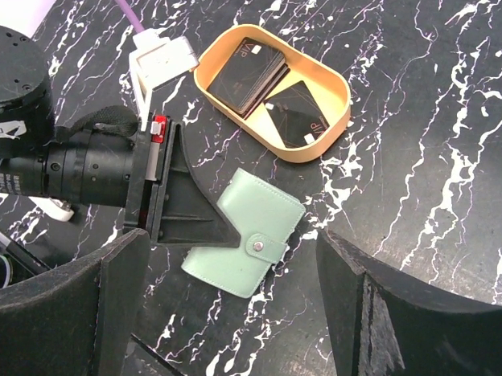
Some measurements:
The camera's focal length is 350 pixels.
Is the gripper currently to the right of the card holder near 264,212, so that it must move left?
No
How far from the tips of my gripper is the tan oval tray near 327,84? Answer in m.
Approximately 0.296m
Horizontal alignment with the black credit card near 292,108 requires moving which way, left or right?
Right
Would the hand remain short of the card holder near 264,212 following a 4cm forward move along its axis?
Yes
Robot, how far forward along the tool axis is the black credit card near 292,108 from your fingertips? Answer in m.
Approximately 0.254m
